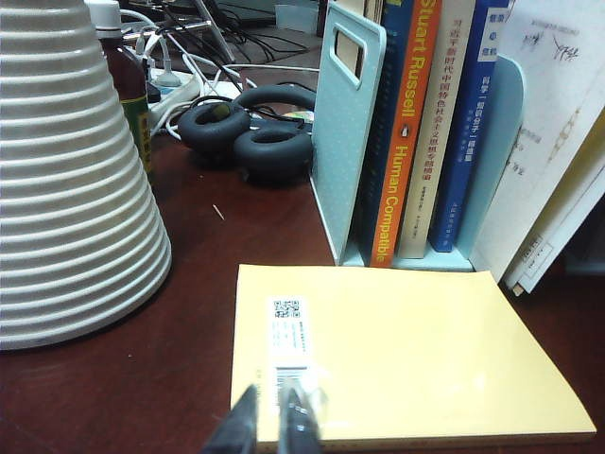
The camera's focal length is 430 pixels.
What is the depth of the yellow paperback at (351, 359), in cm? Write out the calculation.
Actual size: about 19.1 cm
Endpoints: (233, 359), (550, 359)
Apparent size = 550 - 233 = 317 px
Distance = focal length * actual size / apparent size = 430 * 19.1 / 317 = 25.9 cm
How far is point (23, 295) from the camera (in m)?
0.236
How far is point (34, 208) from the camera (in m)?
0.227
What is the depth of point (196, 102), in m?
0.572
